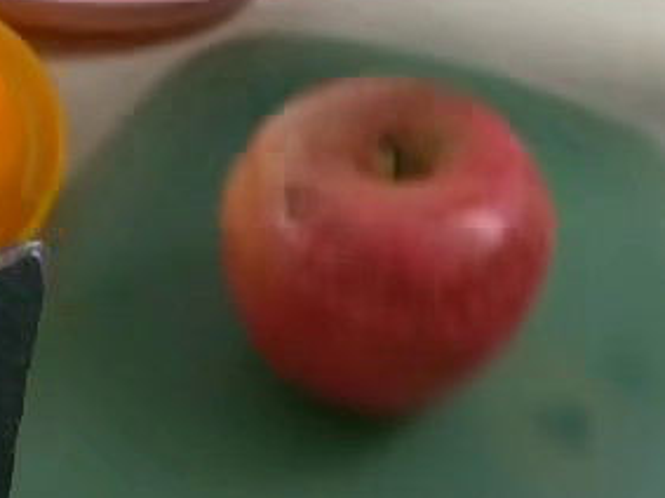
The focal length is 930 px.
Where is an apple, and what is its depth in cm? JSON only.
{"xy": [386, 203], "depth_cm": 19.4}
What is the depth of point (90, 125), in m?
0.304
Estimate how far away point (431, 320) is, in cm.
19.6
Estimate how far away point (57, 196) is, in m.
0.272
